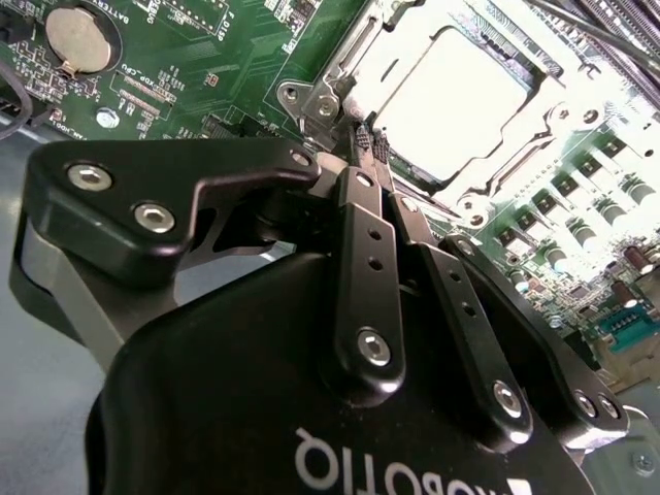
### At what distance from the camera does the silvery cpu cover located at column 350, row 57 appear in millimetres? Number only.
132

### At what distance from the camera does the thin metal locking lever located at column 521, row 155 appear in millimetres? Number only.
153

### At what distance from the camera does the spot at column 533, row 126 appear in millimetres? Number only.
145

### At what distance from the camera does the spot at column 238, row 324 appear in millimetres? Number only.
71

